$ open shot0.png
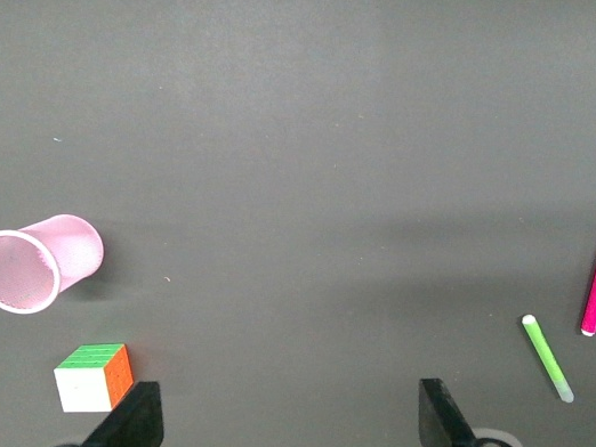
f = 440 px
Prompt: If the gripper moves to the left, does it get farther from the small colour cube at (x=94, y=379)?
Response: No

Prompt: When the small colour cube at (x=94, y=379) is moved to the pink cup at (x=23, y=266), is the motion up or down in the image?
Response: Up

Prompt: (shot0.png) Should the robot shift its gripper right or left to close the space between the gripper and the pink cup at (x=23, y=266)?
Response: Left

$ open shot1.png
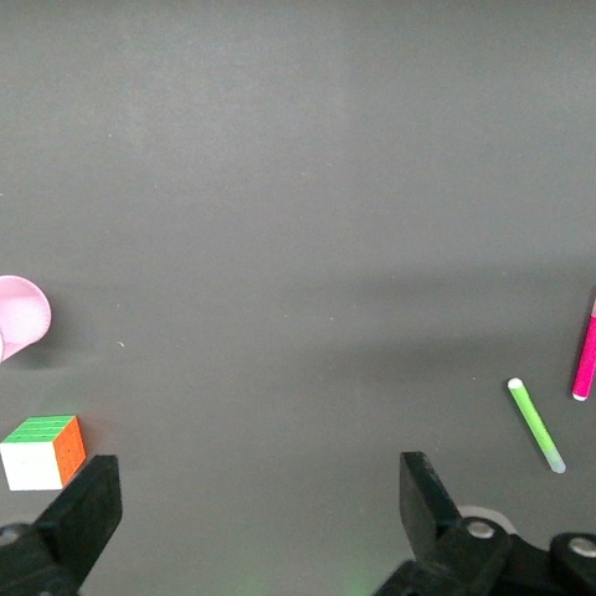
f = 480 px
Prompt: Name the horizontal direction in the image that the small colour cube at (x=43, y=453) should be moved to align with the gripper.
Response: Right

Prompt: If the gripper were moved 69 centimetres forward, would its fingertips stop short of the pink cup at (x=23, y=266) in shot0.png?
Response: No

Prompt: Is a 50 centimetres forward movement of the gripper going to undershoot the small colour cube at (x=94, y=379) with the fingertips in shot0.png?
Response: No

